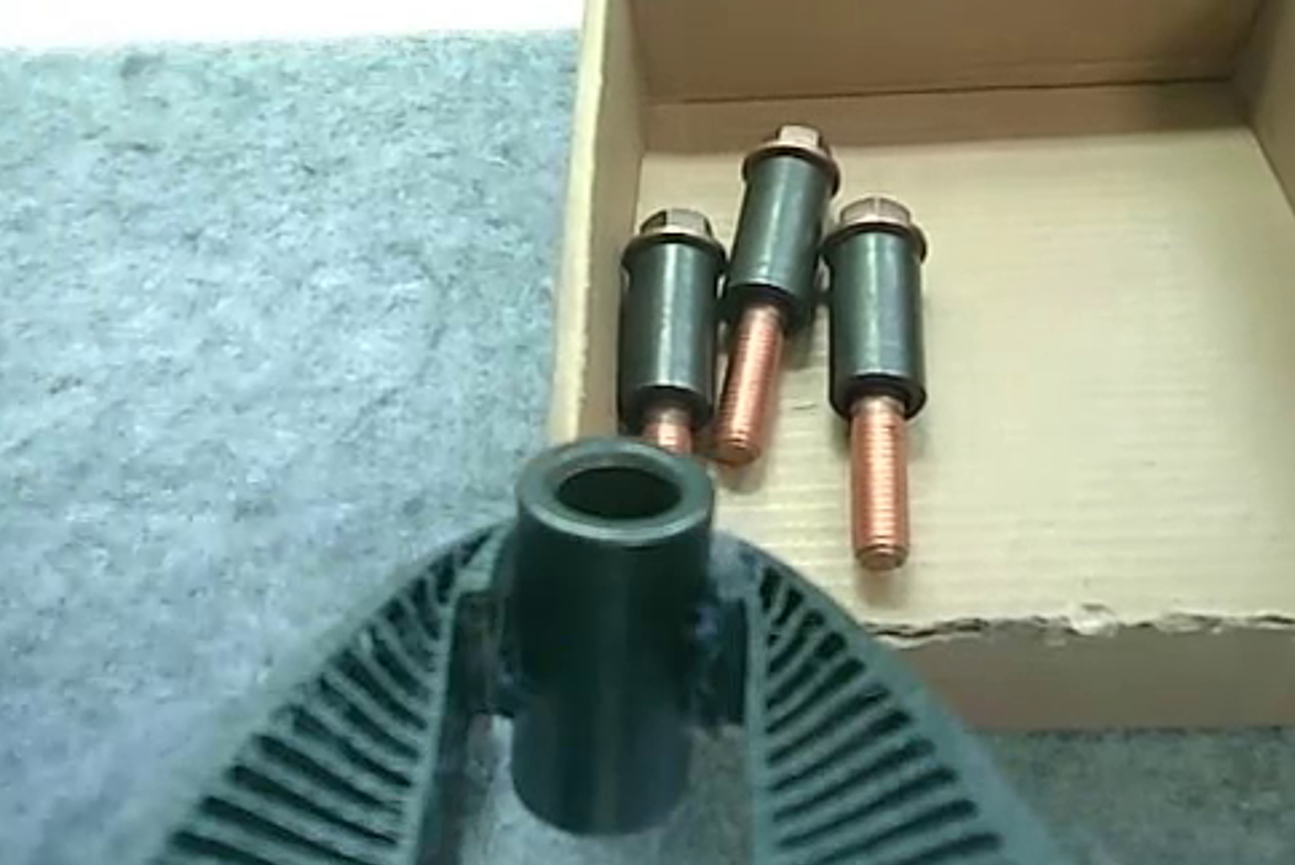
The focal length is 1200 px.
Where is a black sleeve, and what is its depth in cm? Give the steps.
Location: (603, 719)
Edges: (589, 834), (609, 441)
Span in the image = √((609 - 589)² + (834 - 441)²) = 394 px
Actual span ≈ 3.8 cm
Distance from the camera = focal length · actual span / span in the image = 1200 · 3.8 / 394 = 11.6 cm
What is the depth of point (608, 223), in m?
0.223
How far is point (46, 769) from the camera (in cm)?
20.0
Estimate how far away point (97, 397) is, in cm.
24.6
